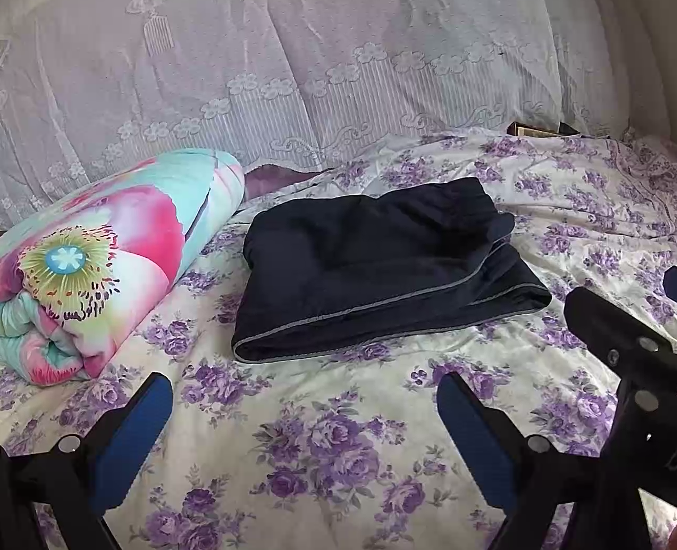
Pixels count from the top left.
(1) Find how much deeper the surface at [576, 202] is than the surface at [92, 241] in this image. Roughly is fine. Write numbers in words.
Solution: One hundred fifty-four millimetres.
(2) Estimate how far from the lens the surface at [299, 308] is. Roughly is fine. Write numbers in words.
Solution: Two hundred thirty-two millimetres.
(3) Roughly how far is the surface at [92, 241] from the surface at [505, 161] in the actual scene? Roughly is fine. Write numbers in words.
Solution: Five hundred one millimetres.
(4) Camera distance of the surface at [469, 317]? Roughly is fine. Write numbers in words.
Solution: Two hundred thirty-eight millimetres.
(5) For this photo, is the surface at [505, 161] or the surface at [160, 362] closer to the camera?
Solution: The surface at [160, 362].
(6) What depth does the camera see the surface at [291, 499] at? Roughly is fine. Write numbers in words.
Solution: One hundred twenty-eight millimetres.
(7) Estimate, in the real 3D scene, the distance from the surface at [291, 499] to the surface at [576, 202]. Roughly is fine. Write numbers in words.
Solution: Four hundred seventy-six millimetres.
